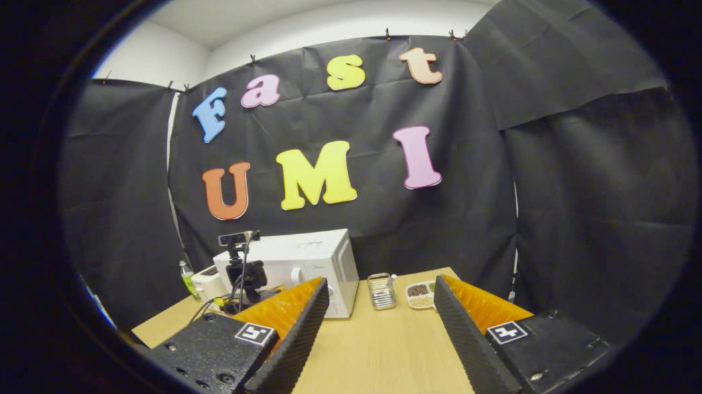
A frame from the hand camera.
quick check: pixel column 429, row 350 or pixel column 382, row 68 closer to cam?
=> pixel column 429, row 350
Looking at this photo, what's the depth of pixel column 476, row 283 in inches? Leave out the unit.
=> 33.6
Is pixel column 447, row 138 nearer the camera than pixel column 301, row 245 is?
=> No
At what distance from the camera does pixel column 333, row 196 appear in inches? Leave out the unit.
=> 37.6
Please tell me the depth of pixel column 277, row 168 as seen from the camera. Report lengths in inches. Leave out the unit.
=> 38.5
